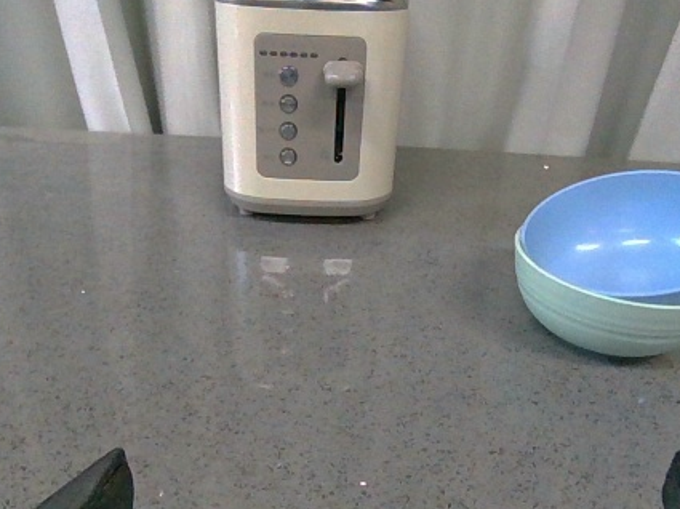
> Does the blue bowl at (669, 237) lie left or right of the jaws?
[A] right
[B] left
[A] right
> Could you estimate how far the cream toaster is from the camera?
[A] 0.84 m
[B] 0.47 m
[B] 0.47 m
> Follow the gripper's pointing line: does it get within 0.015 m of the cream toaster?
[A] Yes
[B] No
[B] No
> How far forward along the tool axis does the blue bowl sit relative to the gripper's fingertips?
[A] 0.50 m
[B] 0.33 m
[B] 0.33 m
